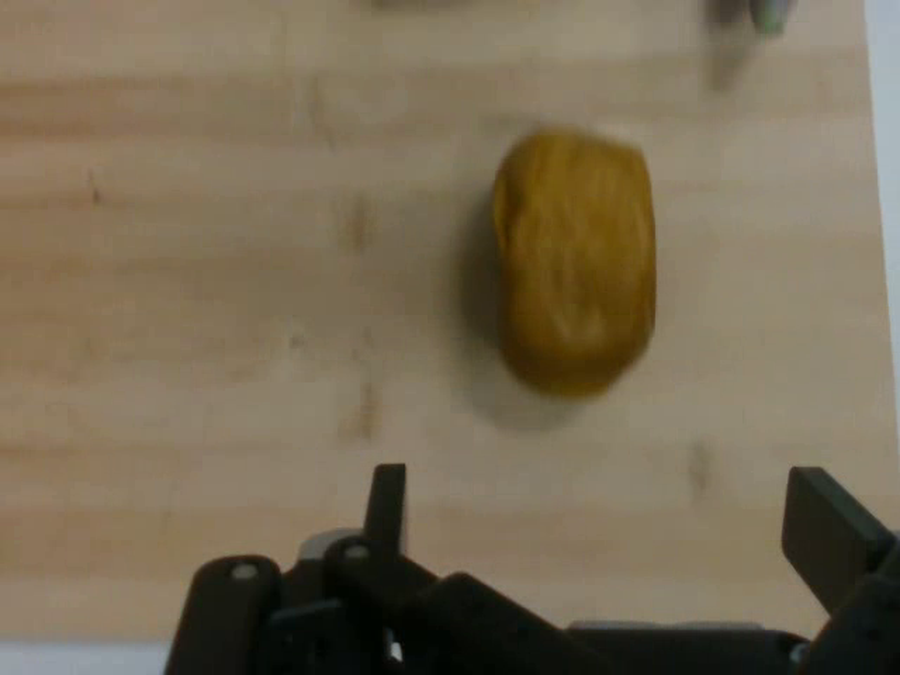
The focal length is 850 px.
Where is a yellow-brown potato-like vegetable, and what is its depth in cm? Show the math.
Pixel: (573, 204)
Endpoints: (574, 131), (574, 395)
Span in pixels = 395 - 131 = 264 px
True span ≈ 9.1 cm
Depth = focal length * true span / span in pixels = 850 * 9.1 / 264 = 29.3 cm
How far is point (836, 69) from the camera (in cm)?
32.4
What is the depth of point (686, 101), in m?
0.325
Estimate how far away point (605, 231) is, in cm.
27.9
